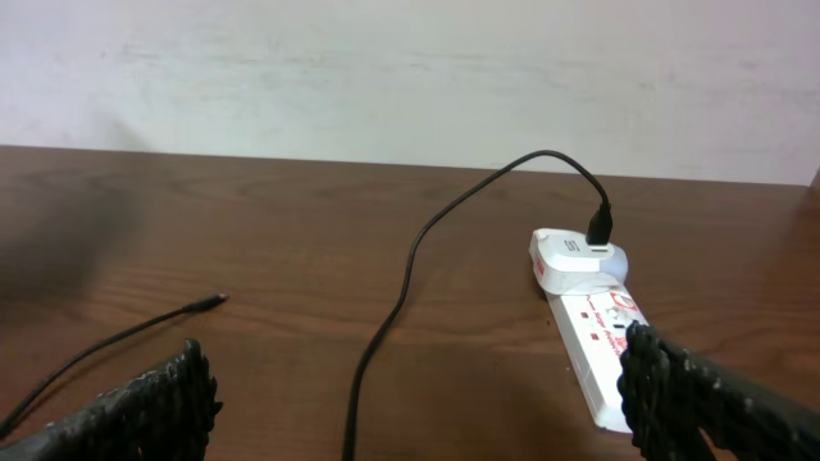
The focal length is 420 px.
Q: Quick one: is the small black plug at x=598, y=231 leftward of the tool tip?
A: nope
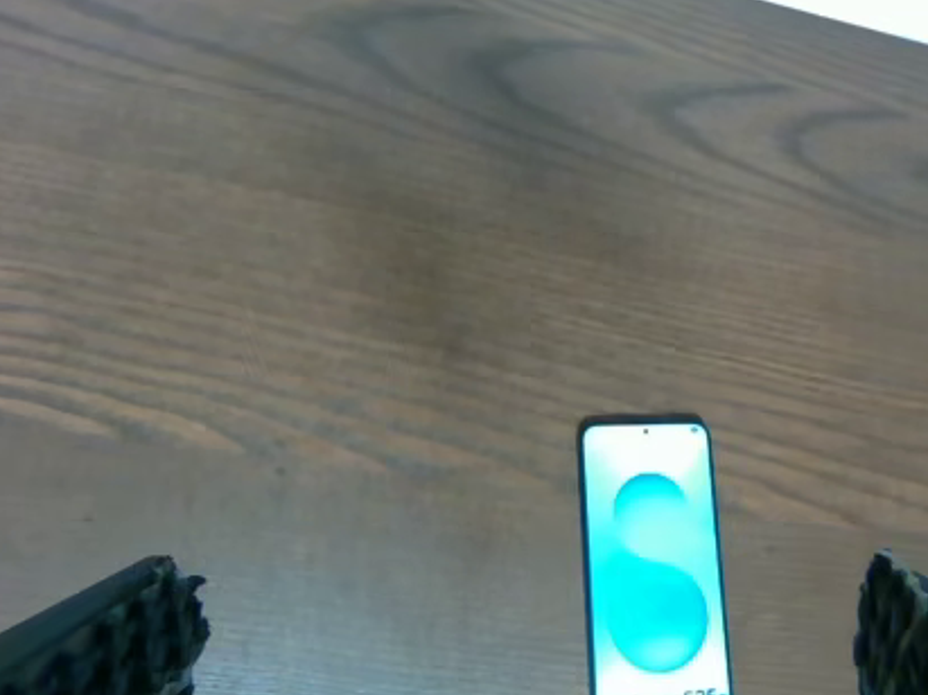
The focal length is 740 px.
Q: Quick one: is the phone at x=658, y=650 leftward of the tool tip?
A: nope
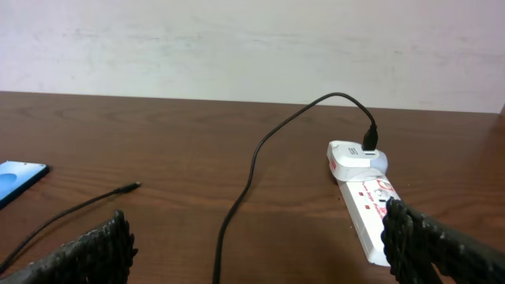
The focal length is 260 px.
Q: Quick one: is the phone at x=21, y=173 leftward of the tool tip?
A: yep
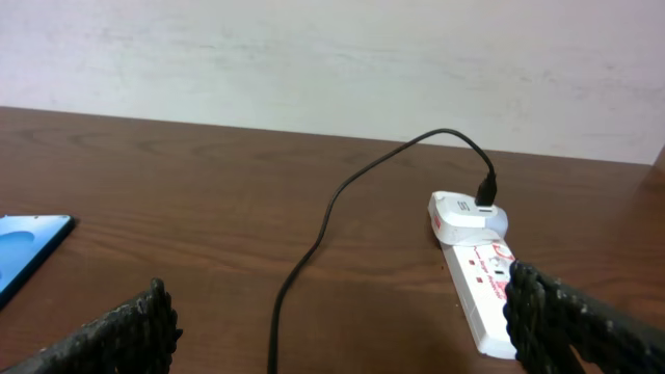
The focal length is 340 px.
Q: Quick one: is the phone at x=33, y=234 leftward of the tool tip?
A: yep
